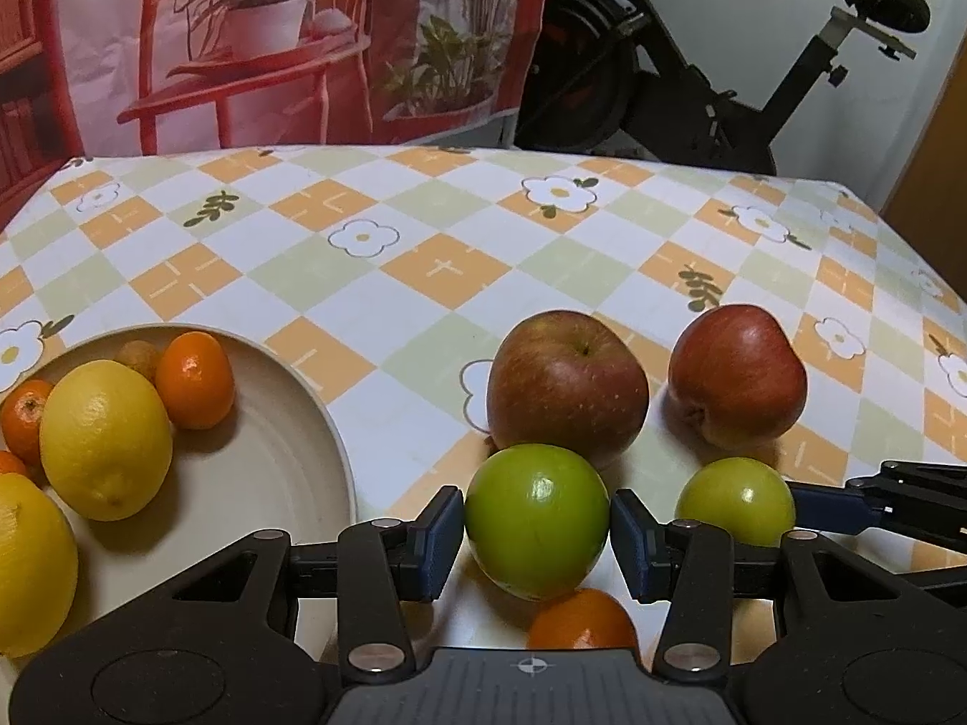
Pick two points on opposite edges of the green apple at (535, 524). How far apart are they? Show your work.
Physical size ~ 4.5 cm
Endpoints: (531, 602), (541, 444)
Size in pixels = sqrt((541 - 531)**2 + (602 - 444)**2) = 158 px
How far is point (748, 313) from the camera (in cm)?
22.4
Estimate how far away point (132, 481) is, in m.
0.141
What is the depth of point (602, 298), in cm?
31.0
